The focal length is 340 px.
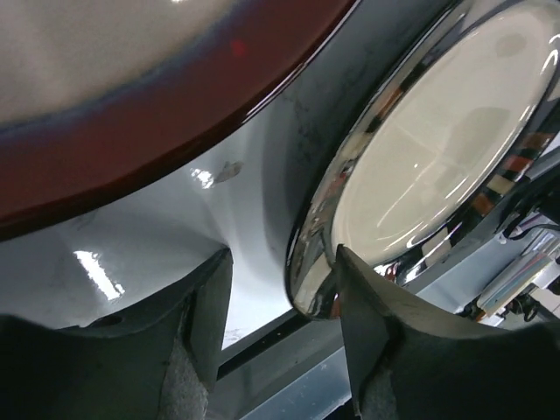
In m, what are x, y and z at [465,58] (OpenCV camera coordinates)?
(0.076, -0.065, 0.144)

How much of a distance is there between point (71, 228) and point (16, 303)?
32 millimetres

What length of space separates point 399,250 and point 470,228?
72 millimetres

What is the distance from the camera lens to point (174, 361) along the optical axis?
7.2 centimetres

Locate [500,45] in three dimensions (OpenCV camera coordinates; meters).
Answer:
(0.096, -0.074, 0.151)

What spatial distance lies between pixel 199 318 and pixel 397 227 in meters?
0.162

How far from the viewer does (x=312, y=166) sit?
0.477ft

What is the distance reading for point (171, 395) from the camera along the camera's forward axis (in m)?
0.072

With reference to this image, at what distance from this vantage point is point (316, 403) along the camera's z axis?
52.3 centimetres

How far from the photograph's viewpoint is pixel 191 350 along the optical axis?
84mm

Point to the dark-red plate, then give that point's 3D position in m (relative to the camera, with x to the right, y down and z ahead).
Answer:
(175, 96), at (-0.024, -0.025, 0.074)

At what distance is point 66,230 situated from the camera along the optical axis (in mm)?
98

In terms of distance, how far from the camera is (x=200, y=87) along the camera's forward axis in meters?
0.075

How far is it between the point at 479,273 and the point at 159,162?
721 millimetres

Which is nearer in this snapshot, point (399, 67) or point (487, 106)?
point (399, 67)

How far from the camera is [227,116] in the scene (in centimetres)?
7.7

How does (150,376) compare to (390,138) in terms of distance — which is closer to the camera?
(150,376)
